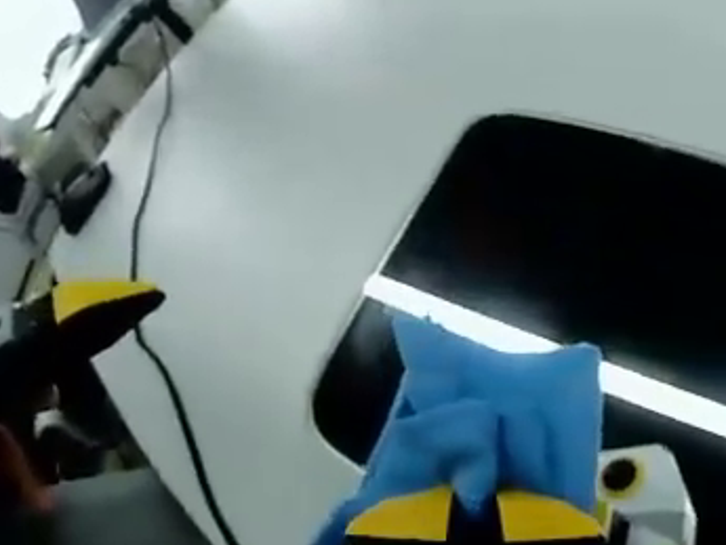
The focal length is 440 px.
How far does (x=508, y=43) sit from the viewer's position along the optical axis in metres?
0.21

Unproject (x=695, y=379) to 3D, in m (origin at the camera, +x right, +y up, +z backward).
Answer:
(0.095, -0.031, -0.100)

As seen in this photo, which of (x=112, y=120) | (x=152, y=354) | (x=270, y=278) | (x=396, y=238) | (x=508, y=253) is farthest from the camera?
(x=112, y=120)

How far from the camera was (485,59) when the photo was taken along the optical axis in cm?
21.4

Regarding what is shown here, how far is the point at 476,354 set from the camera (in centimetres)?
12.2

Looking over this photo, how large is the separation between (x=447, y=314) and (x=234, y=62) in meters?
0.38

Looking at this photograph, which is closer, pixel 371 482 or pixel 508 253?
pixel 371 482

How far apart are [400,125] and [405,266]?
0.287 feet

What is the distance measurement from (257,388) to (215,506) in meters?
0.06

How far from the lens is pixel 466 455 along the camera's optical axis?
0.328ft

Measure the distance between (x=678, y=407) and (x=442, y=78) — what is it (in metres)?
0.20

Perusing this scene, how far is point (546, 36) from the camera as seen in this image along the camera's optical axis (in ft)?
0.66

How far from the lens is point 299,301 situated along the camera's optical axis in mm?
202

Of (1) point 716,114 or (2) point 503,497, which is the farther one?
(1) point 716,114

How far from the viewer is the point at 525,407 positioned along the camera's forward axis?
10.7cm

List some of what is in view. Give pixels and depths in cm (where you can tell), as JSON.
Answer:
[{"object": "black cable", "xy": [177, 400]}, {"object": "blue cleaning cloth", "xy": [482, 409], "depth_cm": 10.6}, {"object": "dark rounded-rectangle mirror", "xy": [703, 283]}]

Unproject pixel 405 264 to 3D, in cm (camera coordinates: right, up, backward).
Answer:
(1.7, 0.3, -17.4)

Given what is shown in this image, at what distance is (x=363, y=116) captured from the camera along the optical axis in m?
0.24
